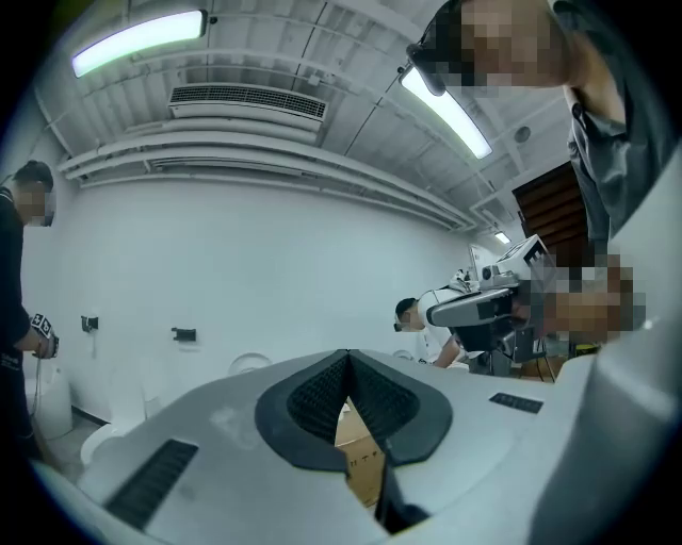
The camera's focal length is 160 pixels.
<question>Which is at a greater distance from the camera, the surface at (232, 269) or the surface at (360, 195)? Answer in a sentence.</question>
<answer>Of the surface at (232, 269) and the surface at (360, 195), the more distant from the viewpoint is the surface at (360, 195).</answer>
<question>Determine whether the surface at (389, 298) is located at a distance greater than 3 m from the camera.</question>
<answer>no</answer>
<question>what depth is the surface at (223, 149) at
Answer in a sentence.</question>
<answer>Looking through the camera, the surface at (223, 149) is about 0.95 m away.</answer>
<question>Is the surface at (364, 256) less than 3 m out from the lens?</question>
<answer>yes</answer>
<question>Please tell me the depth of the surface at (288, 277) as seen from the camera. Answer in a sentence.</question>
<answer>In camera coordinates, the surface at (288, 277) has a depth of 1.34 m.</answer>
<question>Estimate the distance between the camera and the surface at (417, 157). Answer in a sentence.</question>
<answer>From the look of it, the surface at (417, 157) is 1.56 m from the camera.</answer>
